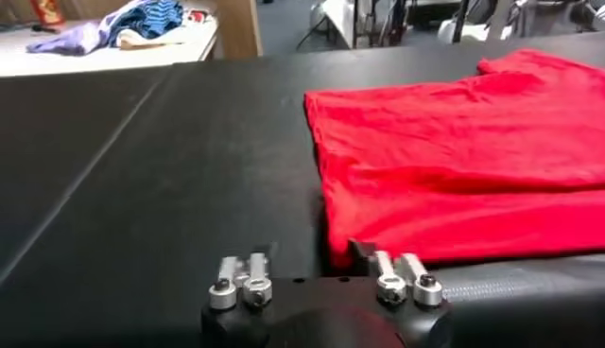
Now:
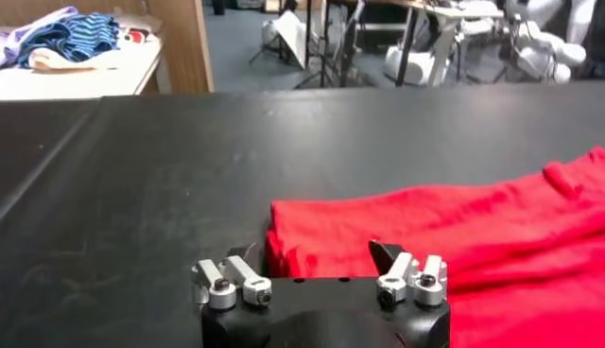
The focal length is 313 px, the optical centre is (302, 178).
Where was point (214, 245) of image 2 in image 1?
[265, 157]
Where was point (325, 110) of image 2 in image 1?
[367, 64]
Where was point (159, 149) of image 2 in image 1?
[220, 97]
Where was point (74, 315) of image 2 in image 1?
[167, 195]
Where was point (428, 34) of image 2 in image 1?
[487, 3]
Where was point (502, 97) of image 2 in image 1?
[550, 46]
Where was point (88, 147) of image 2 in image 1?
[166, 97]
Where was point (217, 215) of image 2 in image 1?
[268, 138]
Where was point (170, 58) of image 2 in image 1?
[225, 38]
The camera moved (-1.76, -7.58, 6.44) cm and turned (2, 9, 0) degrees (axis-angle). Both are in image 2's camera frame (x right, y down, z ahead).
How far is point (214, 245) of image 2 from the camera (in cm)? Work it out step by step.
In image 1: (265, 157)
Lens distortion: small
Corrected for the turn = (265, 157) rotated by (-2, -9, 0) degrees = (214, 167)
Shift in y = 167 − 245 = -78 px
Pixels from centre = 167 − 178 = -11 px
Depth = (focal length × move down − pixels from centre × move ahead) / shift = (313 × (-7.58) − (-11) × 6.44) / (-78) = (-2372.54 − (-70.84)) / (-78) = -2301.7 / (-78) = 29.5 cm
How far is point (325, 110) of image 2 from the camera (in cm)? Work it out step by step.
In image 1: (367, 64)
Lens distortion: small
Corrected for the turn = (367, 64) rotated by (-2, -9, 0) degrees = (316, 78)
Shift in y = 78 − 110 = -32 px
Pixels from centre = 78 − 178 = -100 px
Depth = (focal length × move down − pixels from centre × move ahead) / shift = (313 × (-7.58) − (-100) × 6.44) / (-32) = (-2372.54 − (-644)) / (-32) = -1728.54 / (-32) = 54.0 cm
